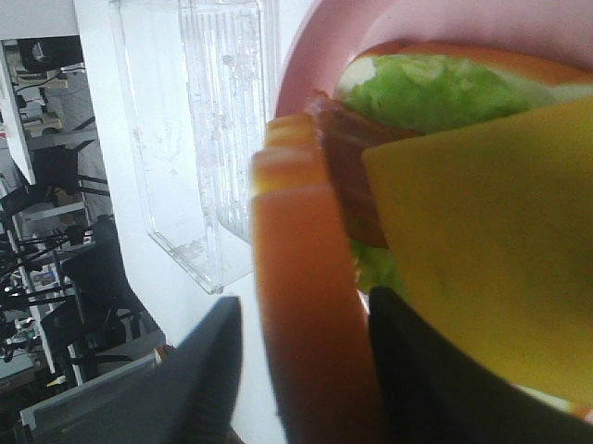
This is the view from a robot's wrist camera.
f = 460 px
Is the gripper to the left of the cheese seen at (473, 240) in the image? Yep.
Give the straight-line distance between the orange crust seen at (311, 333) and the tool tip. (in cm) Roughly 2.5 centimeters.
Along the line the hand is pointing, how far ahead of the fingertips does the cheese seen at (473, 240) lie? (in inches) Roughly 1.1 inches ahead of the tips.
